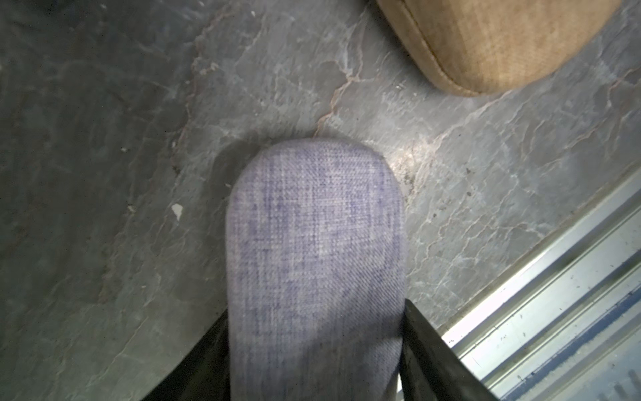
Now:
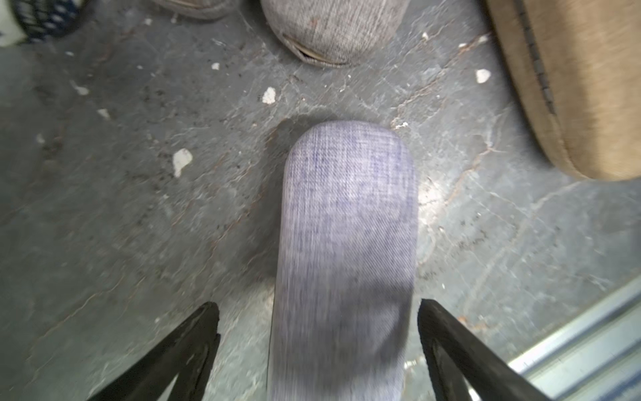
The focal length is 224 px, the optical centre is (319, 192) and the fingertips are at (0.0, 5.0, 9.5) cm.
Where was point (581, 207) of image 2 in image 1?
[498, 137]
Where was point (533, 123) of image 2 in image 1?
[392, 25]
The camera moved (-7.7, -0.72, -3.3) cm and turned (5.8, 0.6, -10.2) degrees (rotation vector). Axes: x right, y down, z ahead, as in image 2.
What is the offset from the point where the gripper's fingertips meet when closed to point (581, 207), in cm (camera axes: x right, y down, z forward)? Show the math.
In image 1: (498, 137)
Lens distortion: small
With the camera's turn undone = (498, 137) rotated by (-5.8, -0.6, 10.2) degrees = (497, 192)
Disparity in x = 497 − 581 = -84 px
Pixels from centre = 497 − 319 = 178 px
Depth = (focal length × move right − pixels from centre × move ahead) / disparity = (224 × (-7.7) − 178 × (-3.3)) / (-84) = (-1724.8 − (-587.4)) / (-84) = -1137.4 / (-84) = 13.5 cm
Right of the camera = (x − centre x) × depth / focal length = (581 − 319) × 13.5 / 224 = 15.8 cm
Down from the camera = (y − centre y) × depth / focal length = (207 − 192) × 13.5 / 224 = 0.9 cm
Offset = (right, down, depth) − fingertips = (15.8, 0.9, 13.5) − (0.0, 5.0, 9.5) = (15.8, -4.1, 4.0) cm
Between the fingers? no
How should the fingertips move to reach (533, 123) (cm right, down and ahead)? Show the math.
In image 1: (392, 25)
Lens distortion: small
With the camera's turn undone = (392, 25) rotated by (-5.8, -0.6, 10.2) degrees = (410, 72)
Disparity in x = 410 − 533 = -123 px
Pixels from centre = 410 − 319 = 91 px
Depth = (focal length × move right − pixels from centre × move ahead) / disparity = (224 × (-7.7) − 91 × (-3.3)) / (-123) = (-1724.8 − (-300.3)) / (-123) = -1424.5 / (-123) = 11.6 cm
Right of the camera ≈ 11.1 cm
Down from the camera ≈ -3.3 cm
Offset = (right, down, depth) − fingertips = (11.1, -3.3, 11.6) − (0.0, 5.0, 9.5) = (11.1, -8.3, 2.1) cm
Between the fingers? no
